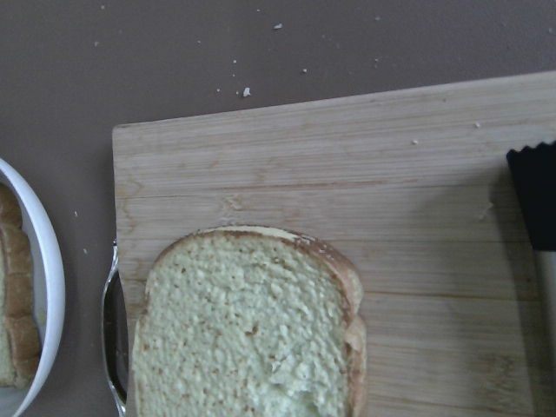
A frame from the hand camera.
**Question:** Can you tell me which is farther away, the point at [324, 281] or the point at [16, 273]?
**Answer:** the point at [16, 273]

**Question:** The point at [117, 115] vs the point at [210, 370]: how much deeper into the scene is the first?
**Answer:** roughly 6.2cm

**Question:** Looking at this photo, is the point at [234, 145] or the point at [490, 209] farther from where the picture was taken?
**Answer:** the point at [234, 145]

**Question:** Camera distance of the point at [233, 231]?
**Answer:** roughly 18.0cm

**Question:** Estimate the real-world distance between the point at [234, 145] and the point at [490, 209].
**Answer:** roughly 11.8cm

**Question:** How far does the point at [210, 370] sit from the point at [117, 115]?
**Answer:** roughly 15.8cm

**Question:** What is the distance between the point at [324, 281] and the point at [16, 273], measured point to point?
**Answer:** roughly 20.6cm

